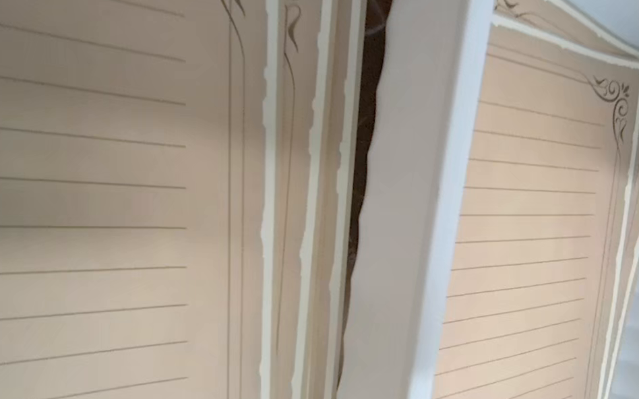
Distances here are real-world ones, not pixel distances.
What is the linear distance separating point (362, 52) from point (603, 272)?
0.205m

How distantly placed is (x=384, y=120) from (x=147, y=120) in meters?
0.073

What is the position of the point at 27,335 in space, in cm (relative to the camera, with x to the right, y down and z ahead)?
(-8.1, 3.7, 13.8)

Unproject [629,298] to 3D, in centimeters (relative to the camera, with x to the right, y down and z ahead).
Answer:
(21.3, 6.3, 27.8)

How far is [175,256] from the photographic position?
0.503 feet

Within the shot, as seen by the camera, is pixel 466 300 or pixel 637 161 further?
pixel 637 161

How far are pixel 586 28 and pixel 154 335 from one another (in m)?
0.246

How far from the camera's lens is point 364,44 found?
0.183 meters

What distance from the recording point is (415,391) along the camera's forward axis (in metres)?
0.112

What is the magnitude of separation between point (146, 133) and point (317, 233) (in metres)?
0.063

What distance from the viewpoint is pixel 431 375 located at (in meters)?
0.114

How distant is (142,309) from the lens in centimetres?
15.0

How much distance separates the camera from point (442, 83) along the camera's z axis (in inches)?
4.73

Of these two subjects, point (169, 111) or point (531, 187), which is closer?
point (169, 111)

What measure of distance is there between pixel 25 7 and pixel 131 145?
38 mm

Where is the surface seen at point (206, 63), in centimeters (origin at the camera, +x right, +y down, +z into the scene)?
(-3.3, -3.8, 15.6)

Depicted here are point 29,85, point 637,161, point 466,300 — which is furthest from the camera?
point 637,161

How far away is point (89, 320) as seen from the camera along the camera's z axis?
14.4 cm

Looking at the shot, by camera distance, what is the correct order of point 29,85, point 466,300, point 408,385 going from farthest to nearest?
point 466,300
point 29,85
point 408,385

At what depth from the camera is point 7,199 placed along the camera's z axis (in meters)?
0.136

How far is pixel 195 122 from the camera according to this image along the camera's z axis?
15.5cm

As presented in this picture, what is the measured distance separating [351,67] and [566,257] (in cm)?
16.6

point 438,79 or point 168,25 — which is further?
point 168,25
